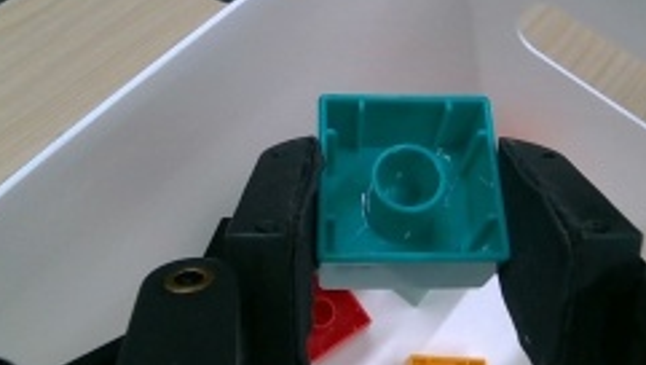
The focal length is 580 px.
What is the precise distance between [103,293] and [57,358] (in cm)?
2.5

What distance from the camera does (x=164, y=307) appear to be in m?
0.07

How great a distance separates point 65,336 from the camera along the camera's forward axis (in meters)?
0.20

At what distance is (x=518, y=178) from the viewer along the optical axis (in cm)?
8.4

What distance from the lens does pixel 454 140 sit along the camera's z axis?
0.10 metres

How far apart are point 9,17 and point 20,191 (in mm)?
253

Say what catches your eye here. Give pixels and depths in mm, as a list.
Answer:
- teal brick (408, 194): 97 mm

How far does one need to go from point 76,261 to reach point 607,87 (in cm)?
29.2

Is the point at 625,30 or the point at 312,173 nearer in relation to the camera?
the point at 312,173

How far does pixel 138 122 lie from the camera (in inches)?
6.34

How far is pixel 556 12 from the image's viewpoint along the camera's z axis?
13.69 inches

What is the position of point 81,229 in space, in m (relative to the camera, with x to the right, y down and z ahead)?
(-0.068, 0.013, 0.171)

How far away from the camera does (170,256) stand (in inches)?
8.92

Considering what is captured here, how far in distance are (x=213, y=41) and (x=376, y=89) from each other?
118 millimetres

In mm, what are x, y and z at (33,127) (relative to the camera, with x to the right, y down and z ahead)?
(-153, -30, 317)

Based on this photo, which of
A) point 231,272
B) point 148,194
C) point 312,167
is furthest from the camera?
point 148,194

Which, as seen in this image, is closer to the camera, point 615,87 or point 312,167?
point 312,167

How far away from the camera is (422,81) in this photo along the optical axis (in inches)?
10.89
